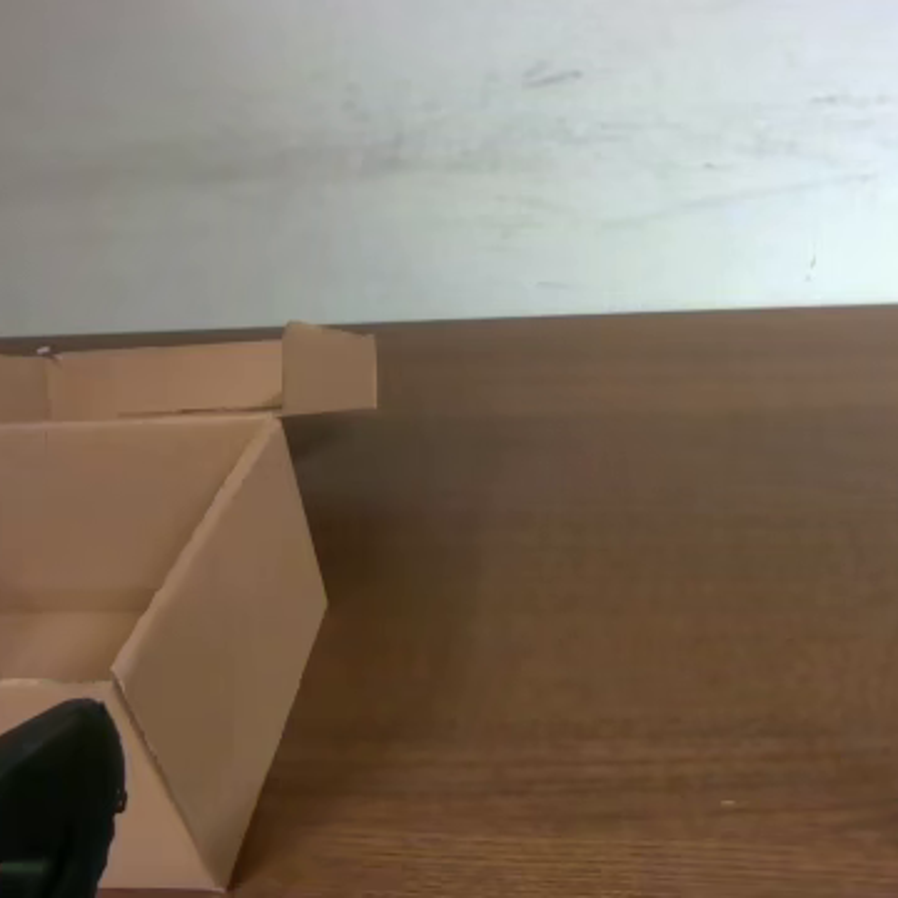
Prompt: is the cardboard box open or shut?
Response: open, with its lid folded back

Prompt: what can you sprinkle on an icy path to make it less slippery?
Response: salt or grit

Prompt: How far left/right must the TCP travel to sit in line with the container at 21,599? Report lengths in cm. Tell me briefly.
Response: 23.4 centimeters left to line up with the container at 21,599.

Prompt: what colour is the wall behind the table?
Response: the wall is a pale greyish white.

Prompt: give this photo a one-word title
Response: unboxed

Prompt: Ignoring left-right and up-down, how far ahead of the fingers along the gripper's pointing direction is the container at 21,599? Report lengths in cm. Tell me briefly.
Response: 23.4 centimeters ahead.

